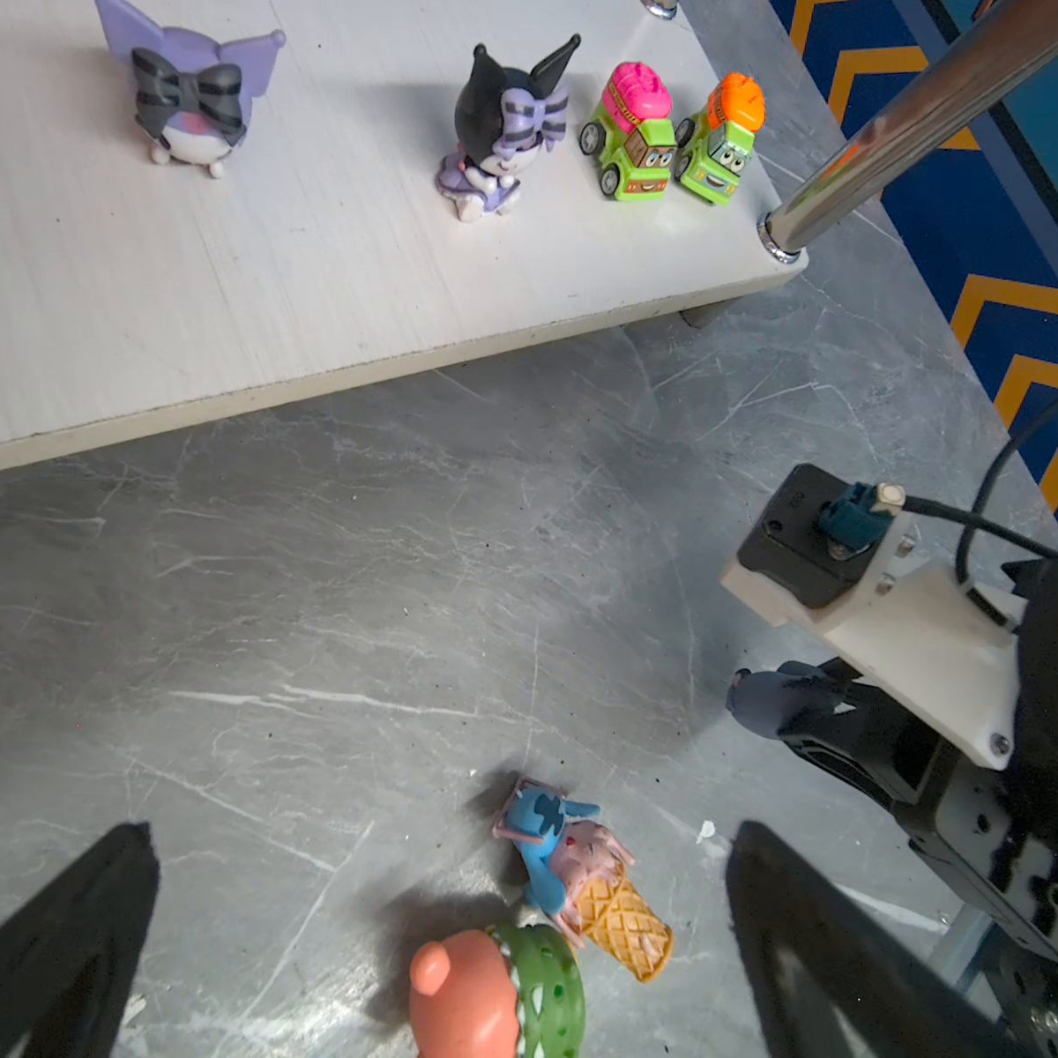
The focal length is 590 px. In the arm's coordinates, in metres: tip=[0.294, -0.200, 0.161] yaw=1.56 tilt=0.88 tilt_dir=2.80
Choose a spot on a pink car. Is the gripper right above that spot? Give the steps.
Pink car: pixel (628, 134)
Where the gripper would land: (290, 797)
Offset right in the picture ≈ 0.117 m
Offset up in the picture ≈ 0.263 m
Picture right, in the arm's axes = (cos(yaw), sin(yaw)) = (cos(1.56), sin(1.56)) = (0.011, 1.000)
Picture up, in the arm's axes = (-sin(yaw), cos(yaw)) = (-1.000, 0.011)
Move = offset right × picture right + offset up × picture up = 0.117 × (0.011, 1.000) + 0.263 × (-1.000, 0.011) = (-0.262, 0.120) m
New position = tip + move = (0.294, -0.200) + (-0.262, 0.120) = (0.032, -0.080) m
Distance to move = √((-0.262)² + 0.120²) = 0.288 m
Lined up (within 0.02 m)? 0.288 ≥ 0.02, so no
